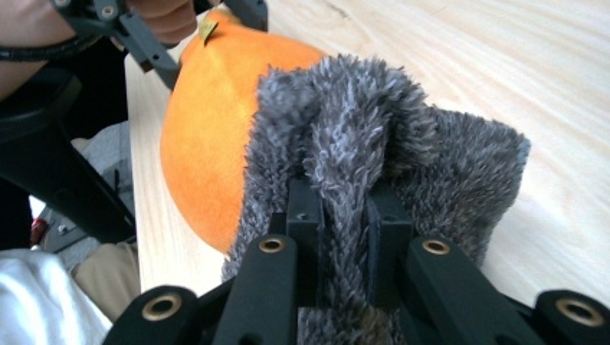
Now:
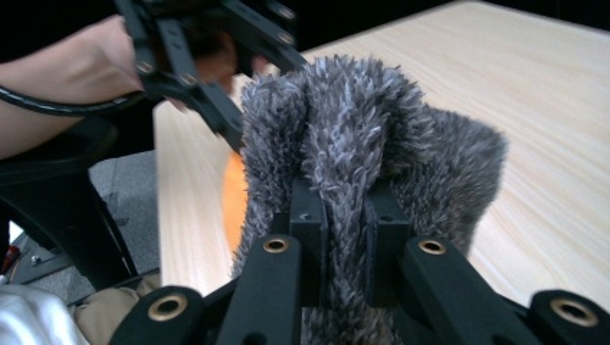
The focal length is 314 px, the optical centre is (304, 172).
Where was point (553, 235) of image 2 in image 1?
[568, 132]
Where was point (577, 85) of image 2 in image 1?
out of view
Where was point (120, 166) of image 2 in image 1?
[124, 132]
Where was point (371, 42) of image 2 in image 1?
out of view
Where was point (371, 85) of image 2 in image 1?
moved
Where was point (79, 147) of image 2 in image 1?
[40, 101]
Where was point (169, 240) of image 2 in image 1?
[143, 188]
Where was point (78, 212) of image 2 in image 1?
[64, 173]
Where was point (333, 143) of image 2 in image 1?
moved
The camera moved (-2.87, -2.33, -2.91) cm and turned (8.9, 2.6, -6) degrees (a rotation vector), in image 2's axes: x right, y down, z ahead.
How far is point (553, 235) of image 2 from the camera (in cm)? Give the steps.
In image 1: (568, 132)
Lens distortion: small
With the camera's turn undone = (568, 132) rotated by (-8.9, -2.6, 6) degrees = (544, 207)
Disparity in y = 207 - 235 = -28 px
Pixels from centre = 207 - 172 = 35 px
Depth = (focal length × move down - pixels from centre × move ahead) / disparity = (314 × (-2.33) - 35 × (-2.91)) / (-28) = (-731.62 - (-101.85)) / (-28) = -629.77 / (-28) = 22.5 cm
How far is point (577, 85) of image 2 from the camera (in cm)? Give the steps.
In image 1: out of view, so can't triangulate
Depth by eye ≈ 34.6 cm
